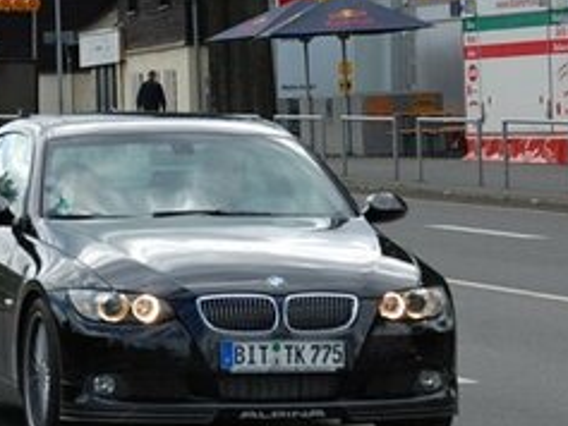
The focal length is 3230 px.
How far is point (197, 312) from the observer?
12.5 m

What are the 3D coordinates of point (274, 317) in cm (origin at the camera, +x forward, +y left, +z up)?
(1253, 4, -40)

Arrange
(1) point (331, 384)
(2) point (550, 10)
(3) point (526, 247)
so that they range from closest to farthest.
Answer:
1. (1) point (331, 384)
2. (3) point (526, 247)
3. (2) point (550, 10)

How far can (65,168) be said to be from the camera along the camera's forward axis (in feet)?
46.2

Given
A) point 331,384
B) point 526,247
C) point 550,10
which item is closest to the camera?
point 331,384

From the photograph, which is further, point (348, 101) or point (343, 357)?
point (348, 101)

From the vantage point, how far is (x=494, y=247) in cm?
3010

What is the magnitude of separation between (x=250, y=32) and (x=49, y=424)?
130ft

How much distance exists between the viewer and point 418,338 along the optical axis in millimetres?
12756

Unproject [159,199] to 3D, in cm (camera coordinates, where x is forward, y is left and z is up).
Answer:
(1379, 53, 6)

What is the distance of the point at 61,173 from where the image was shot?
14.0 m

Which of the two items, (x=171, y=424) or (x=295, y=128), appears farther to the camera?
(x=295, y=128)

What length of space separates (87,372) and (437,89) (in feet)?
151

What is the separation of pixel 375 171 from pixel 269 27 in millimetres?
3227

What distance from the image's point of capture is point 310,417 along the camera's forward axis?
41.5 ft

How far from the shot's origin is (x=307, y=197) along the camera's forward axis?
549 inches

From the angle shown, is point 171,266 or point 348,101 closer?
point 171,266

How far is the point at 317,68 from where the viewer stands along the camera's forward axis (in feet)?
198

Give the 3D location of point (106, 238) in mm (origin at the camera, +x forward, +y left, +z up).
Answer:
(13170, 724, -103)

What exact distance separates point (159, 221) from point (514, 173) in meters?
32.6

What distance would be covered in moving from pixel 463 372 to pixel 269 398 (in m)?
4.74

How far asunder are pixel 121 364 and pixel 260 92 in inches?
1912

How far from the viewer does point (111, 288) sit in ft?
41.4
